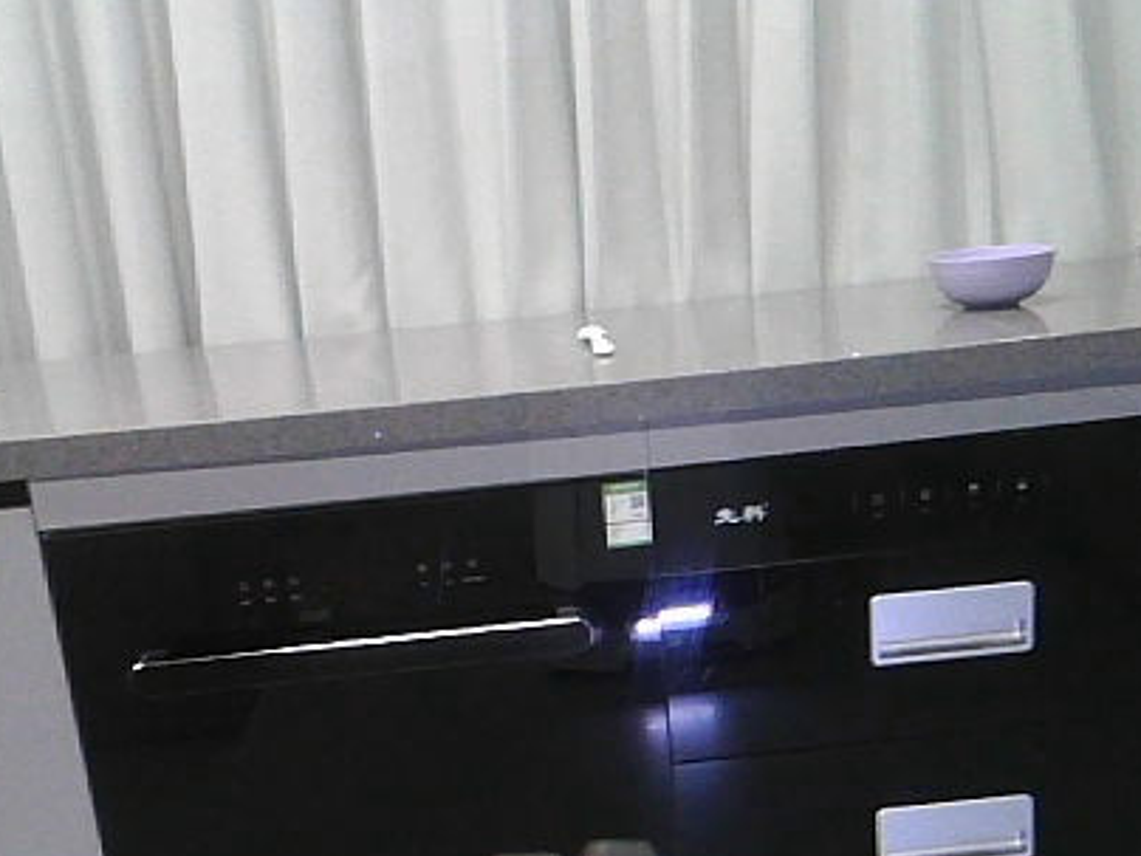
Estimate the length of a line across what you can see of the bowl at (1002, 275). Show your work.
Actual span ≈ 11.4 cm
Edge pixels: (933, 275), (1046, 275)
Span in pixels = 1046 - 933 = 113 px
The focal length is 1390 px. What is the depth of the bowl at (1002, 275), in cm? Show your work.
Distance from the camera = focal length · actual span / span in pixels = 1390 · 11.4 / 113 = 140.2 cm
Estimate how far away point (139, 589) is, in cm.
133.3
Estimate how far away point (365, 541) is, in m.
1.297
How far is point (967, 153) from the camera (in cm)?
187.2
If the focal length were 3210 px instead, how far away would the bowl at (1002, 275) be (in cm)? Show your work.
Distance from the camera = focal length · actual span / span in pixels = 3210 · 11.4 / 113 = 323.8 cm
